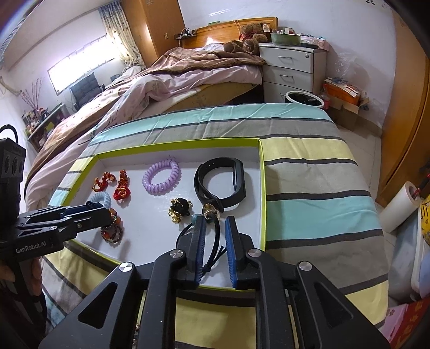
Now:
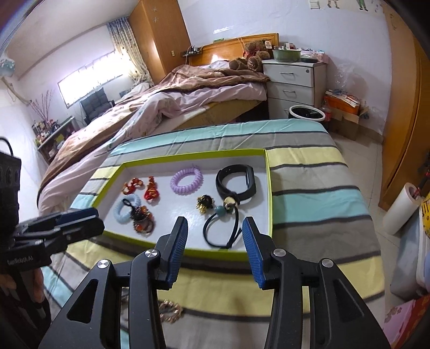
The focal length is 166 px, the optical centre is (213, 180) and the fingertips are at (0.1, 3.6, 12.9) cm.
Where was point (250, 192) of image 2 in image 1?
[237, 197]
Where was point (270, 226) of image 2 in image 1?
[263, 243]
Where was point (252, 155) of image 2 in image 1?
[242, 146]
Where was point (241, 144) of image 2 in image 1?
[230, 130]
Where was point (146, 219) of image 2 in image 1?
[113, 225]
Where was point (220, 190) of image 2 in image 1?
[200, 192]
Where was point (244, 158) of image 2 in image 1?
[233, 149]
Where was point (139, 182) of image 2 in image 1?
[110, 177]
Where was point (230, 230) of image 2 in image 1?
[209, 248]
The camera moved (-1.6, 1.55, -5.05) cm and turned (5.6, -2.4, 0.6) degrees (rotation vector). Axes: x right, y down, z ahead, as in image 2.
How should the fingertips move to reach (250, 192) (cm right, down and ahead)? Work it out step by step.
In image 1: (237, 197)
Lens distortion: small
Corrected for the turn = (237, 197) rotated by (-5.6, 2.4, -0.6) degrees = (245, 214)
Shift in y = 214 − 192 = 22 px
Pixels from centre = 214 − 180 = 34 px
Depth = (focal length × move down − pixels from centre × move ahead) ÷ shift = (166 × 1.55 − 34 × (-5.05)) ÷ 22 = (257.3 − (-171.7)) ÷ 22 = 429 ÷ 22 = 19.5 cm
Right of the camera = (x − centre x) × depth ÷ focal length = (250 − 213) × 19.5 ÷ 166 = 4.3 cm
Down from the camera = (y − centre y) × depth ÷ focal length = (192 − 180) × 19.5 ÷ 166 = 1.4 cm
Offset = (right, down, depth) − fingertips = (4.3, 1.4, 19.5) − (0.1, 3.6, 12.9) = (4.2, -2.2, 6.6) cm
Between the fingers? no
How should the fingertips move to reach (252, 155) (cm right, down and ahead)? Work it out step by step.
In image 1: (242, 146)
Lens distortion: small
Corrected for the turn = (242, 146) rotated by (-5.6, 2.4, -0.6) degrees = (248, 162)
Shift in y = 162 − 155 = 7 px, too small to triangulate
Estimated depth ≈ 23.7 cm
Right of the camera = (x − centre x) × depth ÷ focal length = (252 − 213) × 23.7 ÷ 166 = 5.6 cm
Down from the camera = (y − centre y) × depth ÷ focal length = (155 − 180) × 23.7 ÷ 166 = -3.6 cm
Offset = (right, down, depth) − fingertips = (5.6, -3.6, 23.7) − (0.1, 3.6, 12.9) = (5.5, -7.2, 10.8) cm
Between the fingers? no
